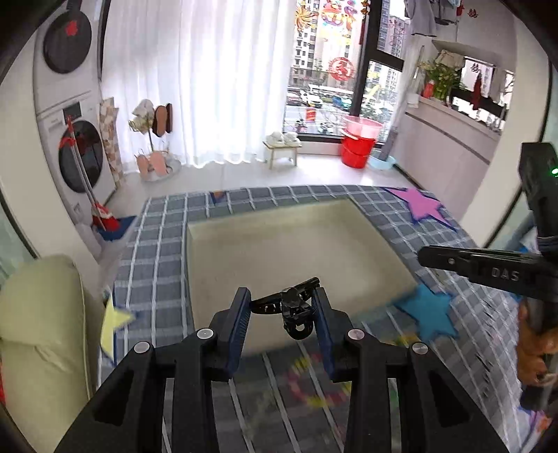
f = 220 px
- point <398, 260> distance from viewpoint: 28.8 cm.
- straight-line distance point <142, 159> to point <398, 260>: 176.0 cm.
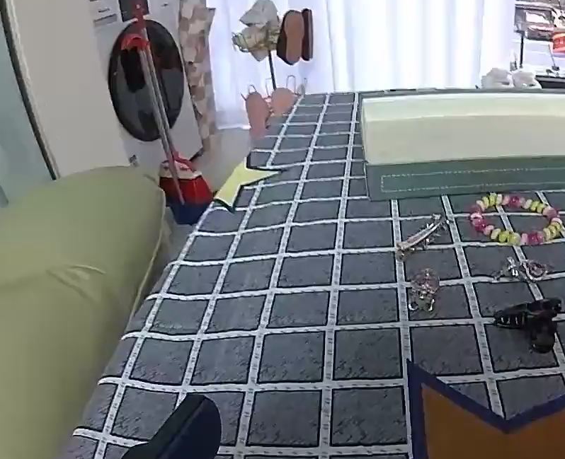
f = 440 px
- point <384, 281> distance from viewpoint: 27.7 cm.
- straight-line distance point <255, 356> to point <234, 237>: 13.9 cm.
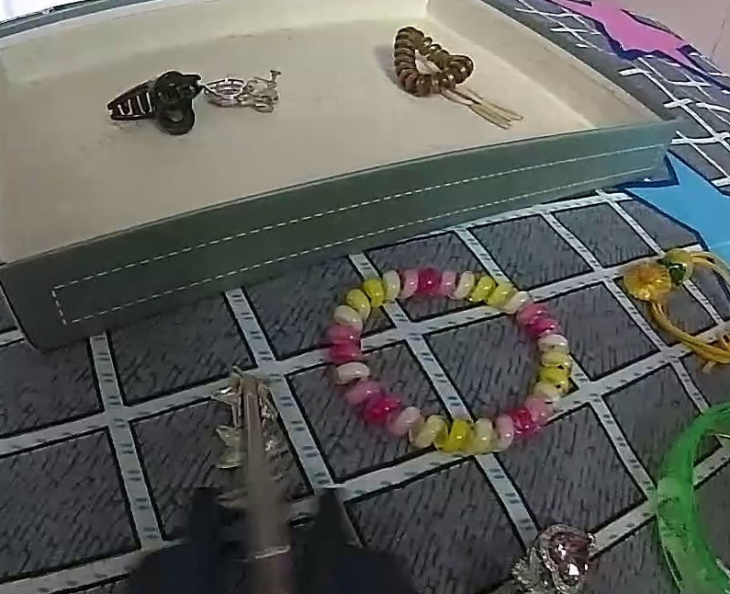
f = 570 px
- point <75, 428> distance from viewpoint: 12.9 cm.
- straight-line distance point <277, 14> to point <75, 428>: 27.8 cm.
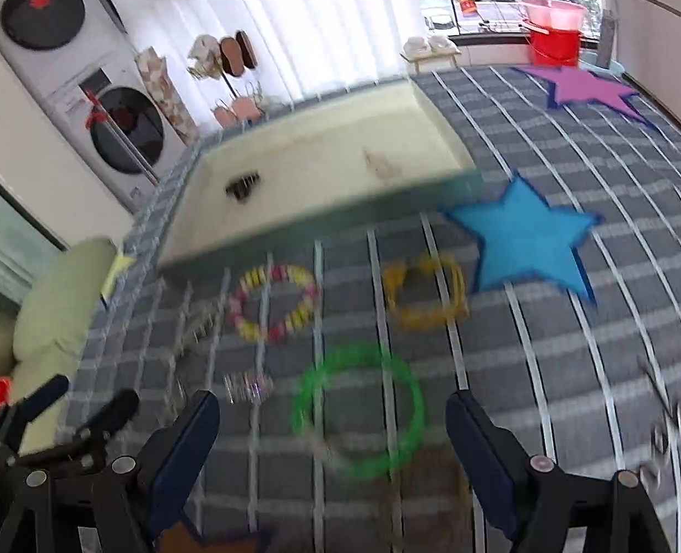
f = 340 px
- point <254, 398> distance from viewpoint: 20.7 cm.
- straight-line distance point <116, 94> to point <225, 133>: 134.8 cm.
